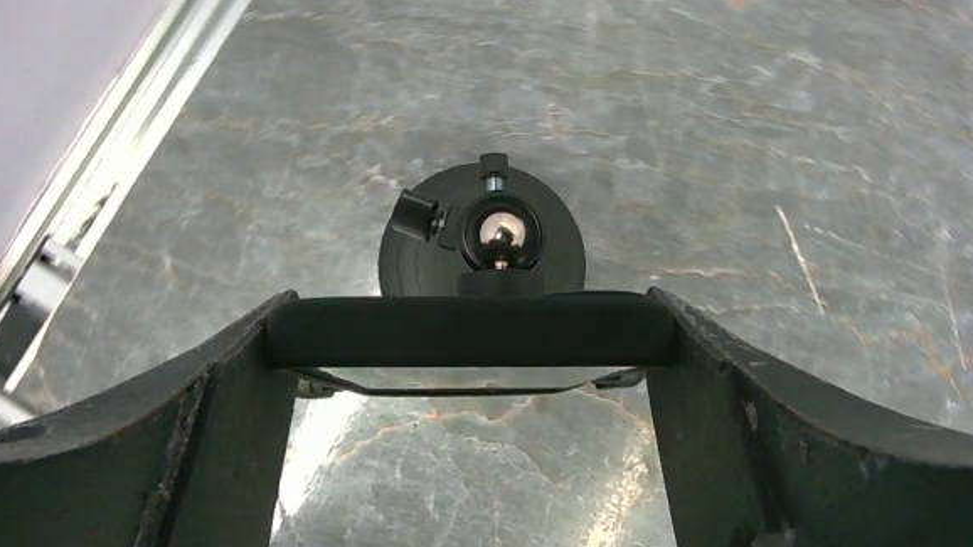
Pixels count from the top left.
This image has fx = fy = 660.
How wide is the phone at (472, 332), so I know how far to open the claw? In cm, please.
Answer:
1.1 cm
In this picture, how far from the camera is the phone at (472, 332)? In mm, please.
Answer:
113 mm
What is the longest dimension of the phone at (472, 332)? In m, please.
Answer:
0.075 m
